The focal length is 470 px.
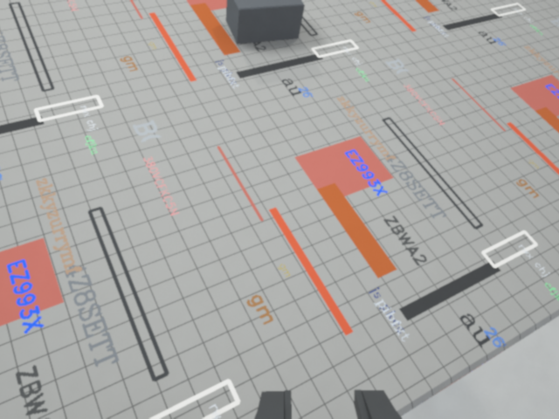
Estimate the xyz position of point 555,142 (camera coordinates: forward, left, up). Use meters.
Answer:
(0.263, -0.157, 0.038)

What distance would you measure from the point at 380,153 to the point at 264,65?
85 millimetres

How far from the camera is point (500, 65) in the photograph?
300 millimetres

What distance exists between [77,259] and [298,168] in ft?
0.342

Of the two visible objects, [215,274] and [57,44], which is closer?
[215,274]

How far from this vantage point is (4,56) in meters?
0.244

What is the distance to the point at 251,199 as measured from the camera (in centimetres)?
21.2

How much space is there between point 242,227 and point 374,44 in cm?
16.2

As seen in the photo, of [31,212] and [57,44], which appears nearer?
[31,212]

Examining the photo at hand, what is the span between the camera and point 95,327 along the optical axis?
6.70 inches

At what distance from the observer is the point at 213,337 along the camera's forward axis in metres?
0.173

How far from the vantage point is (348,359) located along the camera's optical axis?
0.175m

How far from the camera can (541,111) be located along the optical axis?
0.278m

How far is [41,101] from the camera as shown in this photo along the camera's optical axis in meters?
0.229

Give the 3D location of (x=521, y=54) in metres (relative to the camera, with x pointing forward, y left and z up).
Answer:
(0.310, -0.162, 0.104)

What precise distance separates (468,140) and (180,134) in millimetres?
153

